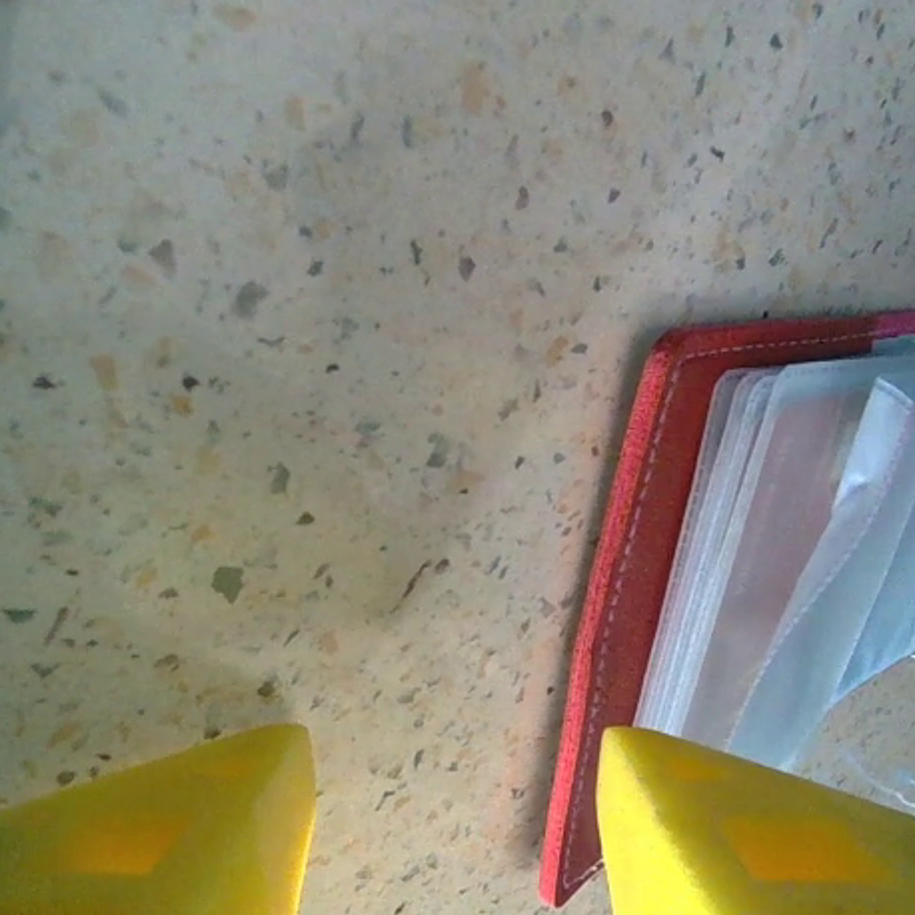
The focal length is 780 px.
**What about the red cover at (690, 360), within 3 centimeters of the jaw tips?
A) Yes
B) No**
B

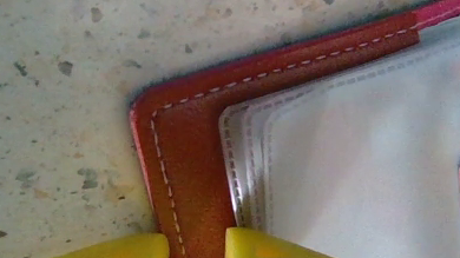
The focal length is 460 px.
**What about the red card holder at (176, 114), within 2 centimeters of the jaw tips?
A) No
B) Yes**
A

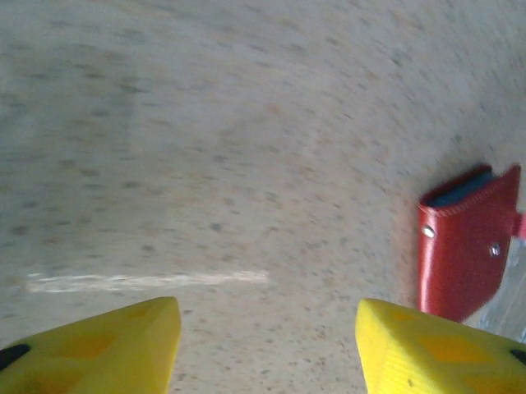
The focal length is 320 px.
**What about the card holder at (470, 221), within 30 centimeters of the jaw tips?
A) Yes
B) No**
A

